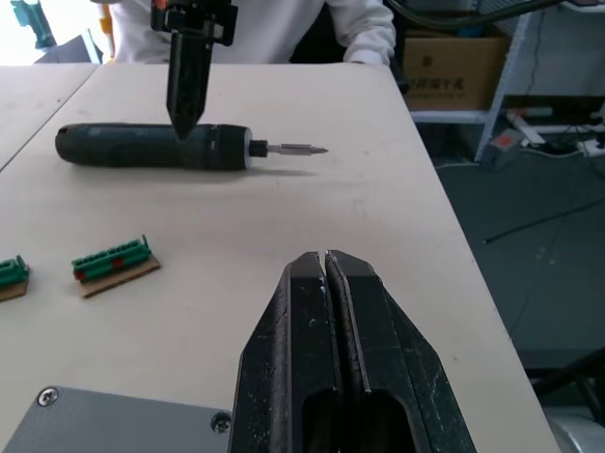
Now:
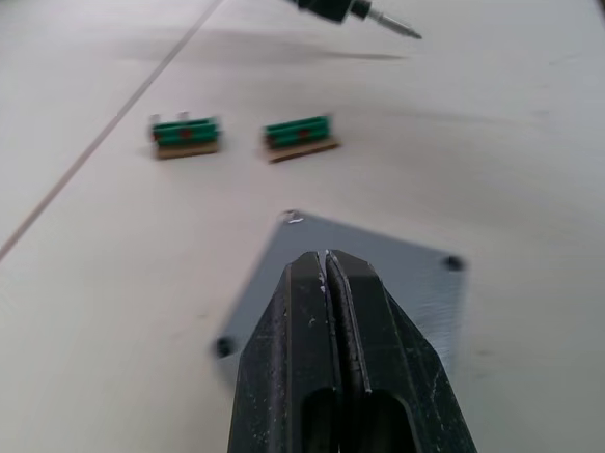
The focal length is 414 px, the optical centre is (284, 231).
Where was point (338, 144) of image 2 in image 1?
[158, 266]
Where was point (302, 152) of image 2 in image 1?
[118, 282]
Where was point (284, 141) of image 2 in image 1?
[97, 273]
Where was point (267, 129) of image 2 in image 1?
[75, 263]
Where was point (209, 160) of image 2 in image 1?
[14, 305]
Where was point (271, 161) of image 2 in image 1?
[85, 296]
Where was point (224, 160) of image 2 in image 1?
[32, 302]
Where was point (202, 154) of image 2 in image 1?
[8, 300]
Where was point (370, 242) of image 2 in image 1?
[136, 411]
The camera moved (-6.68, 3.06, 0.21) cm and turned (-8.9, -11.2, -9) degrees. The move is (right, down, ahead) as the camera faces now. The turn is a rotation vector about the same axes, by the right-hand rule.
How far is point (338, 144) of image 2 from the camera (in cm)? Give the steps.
Same point in image 1: (158, 266)
Lens distortion: small
Without the rotation = (158, 266) rotated by (8.9, 11.2, 9) degrees = (243, 188)
Disparity in x = 243 − 338 = -95 px
Pixels from centre = 243 − 284 = -41 px
Depth = (focal length × move right − pixels from centre × move ahead) ÷ disparity = (414 × (-6.68) − (-41) × 0.21) ÷ (-95) = (-2765.52 − (-8.61)) ÷ (-95) = -2756.91 ÷ (-95) = 29.0 cm
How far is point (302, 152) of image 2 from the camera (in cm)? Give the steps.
Same point in image 1: (118, 282)
Lens distortion: small
Without the rotation = (118, 282) rotated by (8.9, 11.2, 9) degrees = (206, 198)
Disparity in x = 206 − 302 = -96 px
Pixels from centre = 206 − 284 = -78 px
Depth = (focal length × move right − pixels from centre × move ahead) ÷ disparity = (414 × (-6.68) − (-78) × 0.21) ÷ (-96) = (-2765.52 − (-16.38)) ÷ (-96) = -2749.14 ÷ (-96) = 28.6 cm
